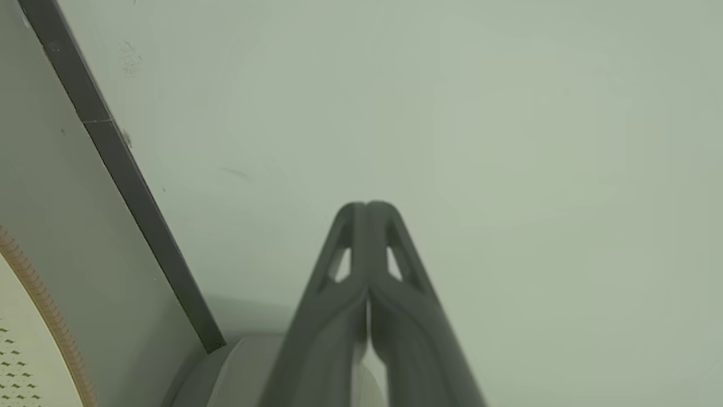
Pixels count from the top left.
The spot at pixel [470, 299] is at a depth of 754 mm.
Comparing the spot at pixel [352, 124] with the spot at pixel [312, 213], the nearer to the camera is the spot at pixel [352, 124].
Between the spot at pixel [210, 403] and the spot at pixel [45, 55], the one that lies farther from the camera is the spot at pixel [210, 403].
As far as I can tell, the spot at pixel [552, 120] is 538 mm from the camera.
The distance from the camera to the spot at pixel [470, 232] is 672 mm.
From the spot at pixel [470, 232] to the spot at pixel [352, 124] it is 222 mm.
The estimated distance from the spot at pixel [210, 403] to the spot at pixel [552, 120] is 581 mm.
